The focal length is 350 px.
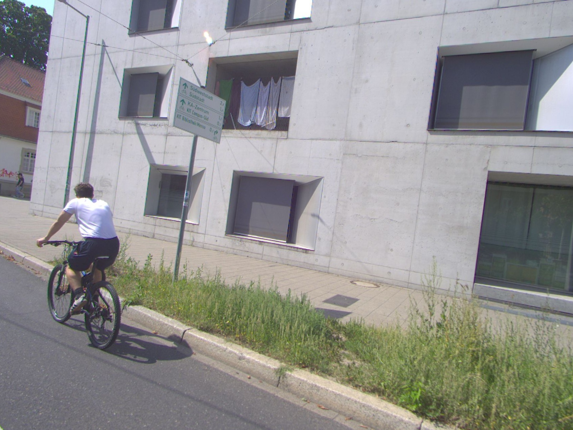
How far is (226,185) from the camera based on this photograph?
39.5 feet

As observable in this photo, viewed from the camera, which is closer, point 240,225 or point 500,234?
point 500,234

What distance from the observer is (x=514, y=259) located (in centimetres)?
928

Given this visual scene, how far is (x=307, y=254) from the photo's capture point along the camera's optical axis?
34.3ft

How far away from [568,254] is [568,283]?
2.36 ft

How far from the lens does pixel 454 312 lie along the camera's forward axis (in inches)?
274

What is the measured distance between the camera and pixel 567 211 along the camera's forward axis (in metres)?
8.85

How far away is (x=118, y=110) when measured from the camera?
14893 millimetres

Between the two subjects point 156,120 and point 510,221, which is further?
point 156,120

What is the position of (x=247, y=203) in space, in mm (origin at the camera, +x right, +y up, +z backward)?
(-1296, 367, -11912)

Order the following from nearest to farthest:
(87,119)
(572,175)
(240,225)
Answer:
(572,175) < (240,225) < (87,119)

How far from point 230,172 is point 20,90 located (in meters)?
27.8

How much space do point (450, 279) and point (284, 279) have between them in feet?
13.6

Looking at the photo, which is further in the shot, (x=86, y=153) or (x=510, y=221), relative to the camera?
(x=86, y=153)

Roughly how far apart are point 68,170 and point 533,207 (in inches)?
674

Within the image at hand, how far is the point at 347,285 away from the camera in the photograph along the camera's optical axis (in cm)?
862

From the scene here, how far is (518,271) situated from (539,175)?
276cm

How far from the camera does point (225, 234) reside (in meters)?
11.9

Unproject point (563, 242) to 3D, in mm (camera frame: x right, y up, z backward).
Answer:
(7186, -679, -8791)

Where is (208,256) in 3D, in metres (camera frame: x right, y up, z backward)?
(-2.33, -1.20, -10.70)

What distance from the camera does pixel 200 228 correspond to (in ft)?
40.8

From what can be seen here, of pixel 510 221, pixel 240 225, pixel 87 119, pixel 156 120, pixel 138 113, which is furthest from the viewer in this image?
pixel 87 119

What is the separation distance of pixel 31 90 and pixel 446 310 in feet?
120
